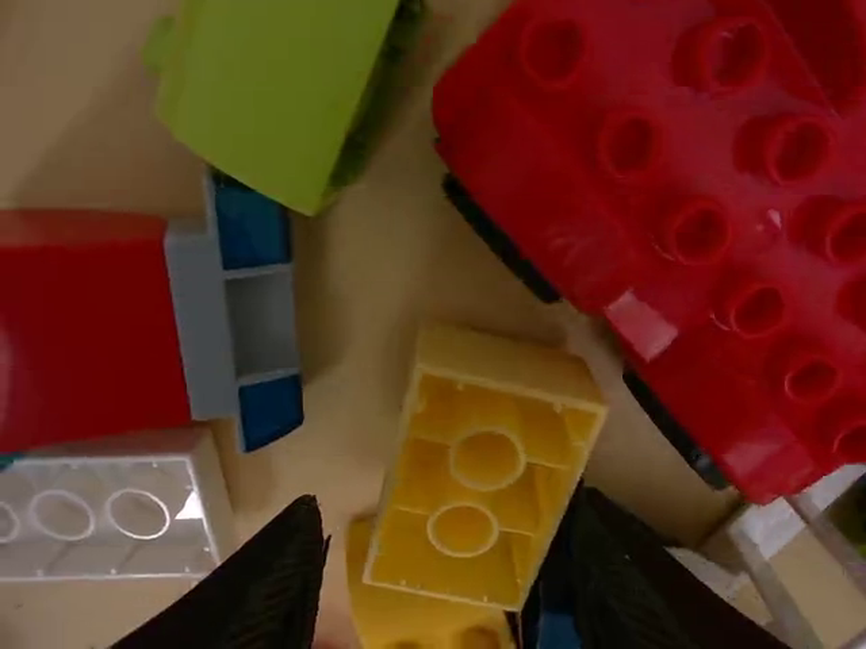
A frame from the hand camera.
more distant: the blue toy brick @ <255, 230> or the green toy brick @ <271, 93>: The blue toy brick.
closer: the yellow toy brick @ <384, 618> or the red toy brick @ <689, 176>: The red toy brick.
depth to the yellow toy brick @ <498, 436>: 9 centimeters.
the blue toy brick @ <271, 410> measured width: 1 centimeter.
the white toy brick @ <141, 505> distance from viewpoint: 11 centimeters.
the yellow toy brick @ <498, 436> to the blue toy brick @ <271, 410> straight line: 4 centimeters.
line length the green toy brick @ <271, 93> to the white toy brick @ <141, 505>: 9 centimeters.
